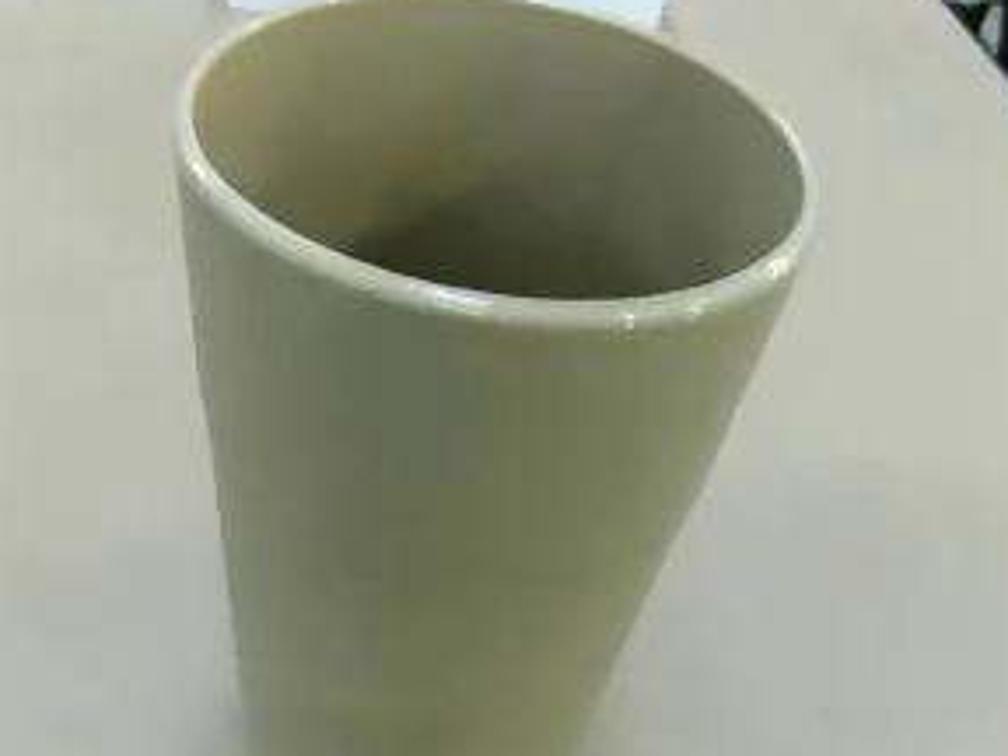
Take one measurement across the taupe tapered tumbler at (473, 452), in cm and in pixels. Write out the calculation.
True span ≈ 7.3 cm
Endpoints: (193, 325), (671, 543)
Span in pixels = sqrt((671 - 193)^2 + (543 - 325)^2) = 525 px
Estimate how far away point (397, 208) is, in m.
0.21
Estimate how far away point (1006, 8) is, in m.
1.78
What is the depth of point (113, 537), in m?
0.31
